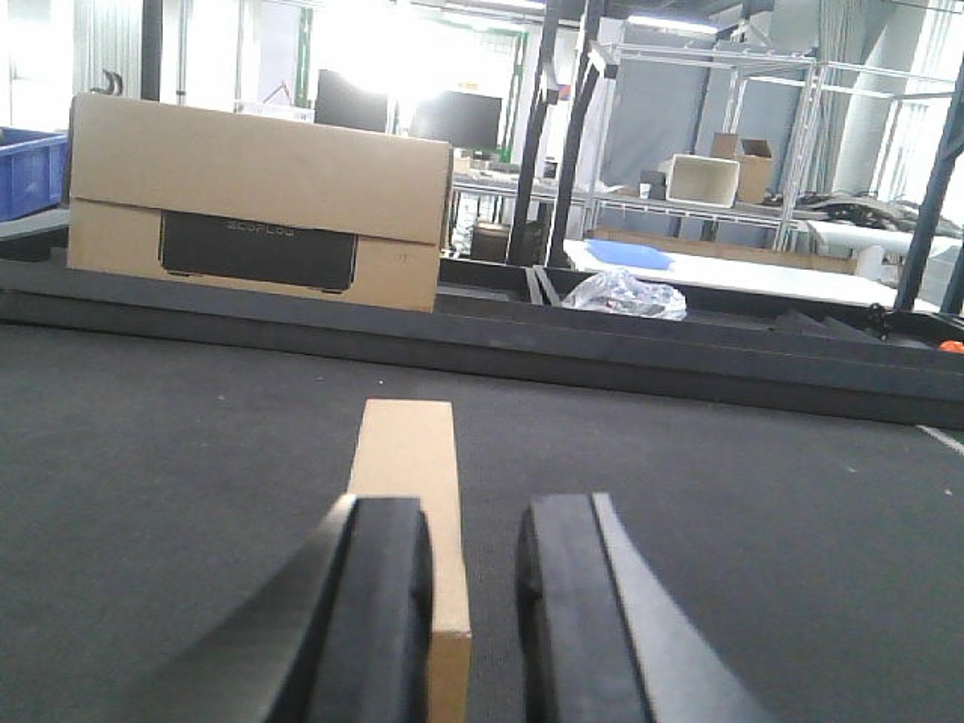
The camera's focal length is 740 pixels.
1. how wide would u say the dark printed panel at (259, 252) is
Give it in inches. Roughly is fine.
Something like 3 inches.
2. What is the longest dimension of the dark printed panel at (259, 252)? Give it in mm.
It's 249 millimetres long.
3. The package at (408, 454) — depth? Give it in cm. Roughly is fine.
About 38 centimetres.
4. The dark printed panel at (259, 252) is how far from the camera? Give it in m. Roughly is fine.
Depth: 0.98 metres.
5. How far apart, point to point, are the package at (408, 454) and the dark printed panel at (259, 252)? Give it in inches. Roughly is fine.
It comes to 26 inches.
